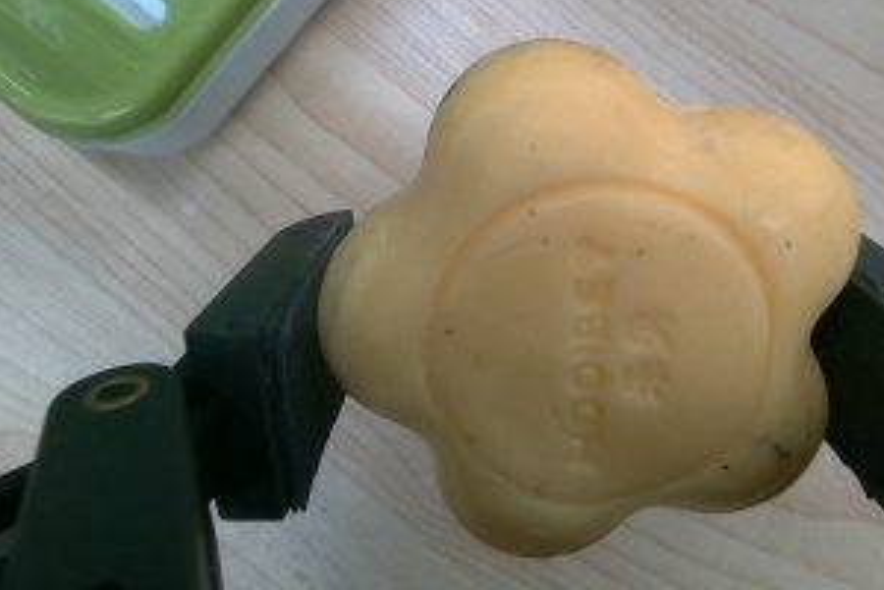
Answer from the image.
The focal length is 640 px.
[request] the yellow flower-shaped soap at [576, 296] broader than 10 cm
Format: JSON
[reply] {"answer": false}
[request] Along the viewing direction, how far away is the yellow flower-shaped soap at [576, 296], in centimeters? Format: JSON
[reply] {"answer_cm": 6}
